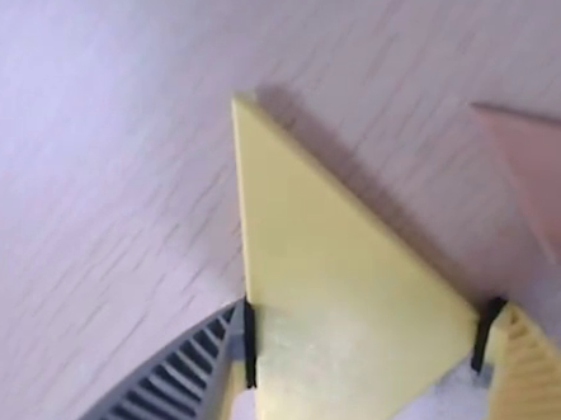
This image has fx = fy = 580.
Judging by eye, the point at 496,178 is 107 millimeters from the camera.
From where the picture was taken, the point at 284,104 is about 106 millimeters away.
Measured point to point, the point at 405,291 and the point at 8,156 are 82 millimeters apart.
The direct distance between the point at 62,256 and the point at 215,32 works out to 56 millimeters.
The point at 215,32 has a depth from the camera of 101 millimeters.
Measured in 3D, the distance from the point at 284,104 to the point at 496,178 is 41 millimeters.
From the lens, the point at 8,156 is about 114 millimeters away.
